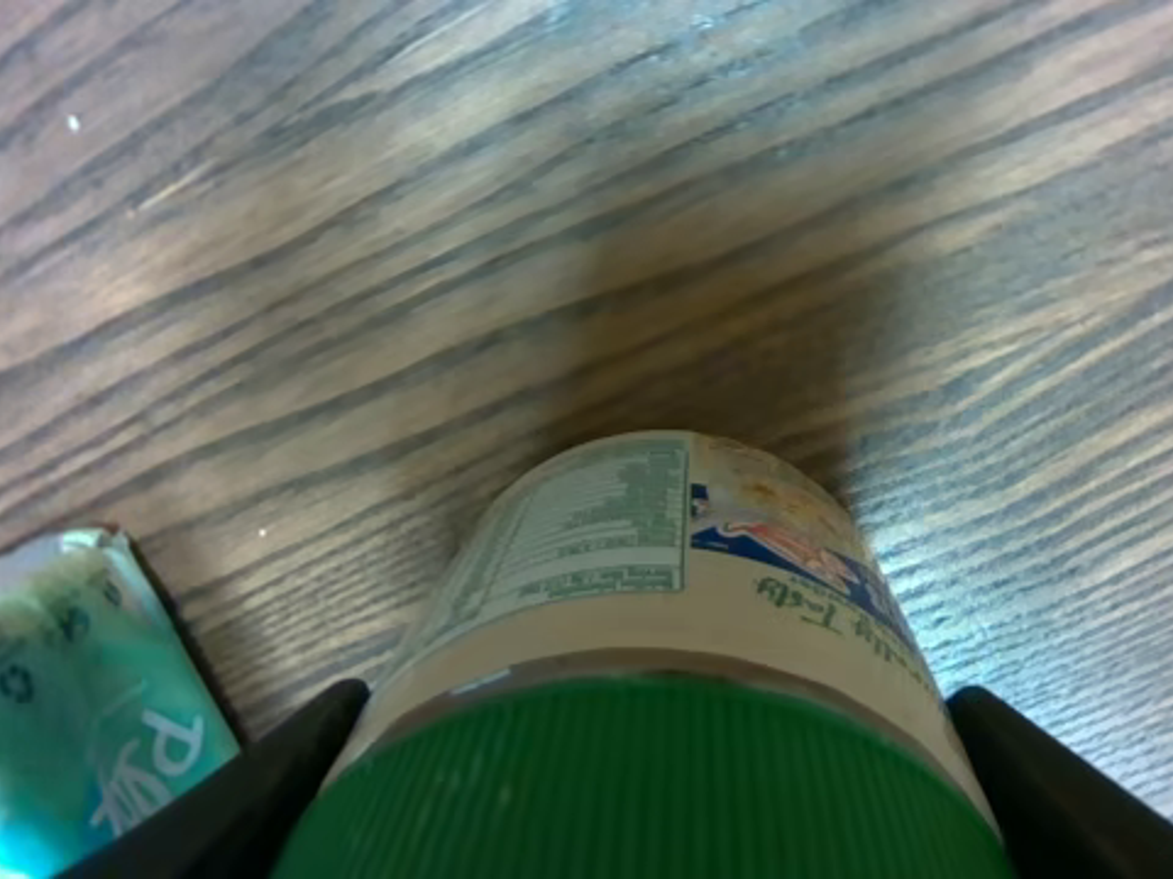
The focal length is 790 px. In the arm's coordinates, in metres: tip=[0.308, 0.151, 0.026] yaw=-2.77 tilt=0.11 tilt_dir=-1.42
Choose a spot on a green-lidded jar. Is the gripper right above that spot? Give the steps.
Green-lidded jar: pixel (653, 711)
Going straight down, the gripper lands at: (676, 589)
Error right in the image ≈ -0.003 m
Error up in the image ≈ 0.023 m, ignoring height (the point only appears below the landing spot because of the viewpoint)
Image right, in the arm's axes = (cos(yaw), sin(yaw)) = (cos(-2.77), sin(-2.77)) = (-0.932, -0.363)
Image up, in the arm's axes = (-sin(yaw), cos(yaw)) = (0.363, -0.932)
Move = error right · image right + error up · image up = -0.003 · (-0.932, -0.363) + 0.023 · (0.363, -0.932) = (0.011, -0.020) m
New position = tip + move = (0.308, 0.151) + (0.011, -0.020) = (0.319, 0.131) m
Distance to move = √(0.011² + (-0.020)²) = 0.023 m
Lined up (within 0.02 m)? 0.023 ≥ 0.02, so no
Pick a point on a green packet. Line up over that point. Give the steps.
Green packet: pixel (67, 728)
Going straight down, the gripper lands at: (676, 589)
Error right in the image ≈ -0.076 m
Error up in the image ≈ -0.003 m
Image right, in the arm's axes = (cos(yaw), sin(yaw)) = (cos(-2.77), sin(-2.77)) = (-0.932, -0.363)
Image up, in the arm's axes = (-sin(yaw), cos(yaw)) = (0.363, -0.932)
Move = error right · image right + error up · image up = -0.076 · (-0.932, -0.363) + (-0.003) · (0.363, -0.932) = (0.070, 0.030) m
New position = tip + move = (0.308, 0.151) + (0.070, 0.030) = (0.378, 0.181) m
Distance to move = √(0.070² + 0.030²) = 0.076 m
Lined up to begin with (within 0.02 m)? 0.076 ≥ 0.02, so no
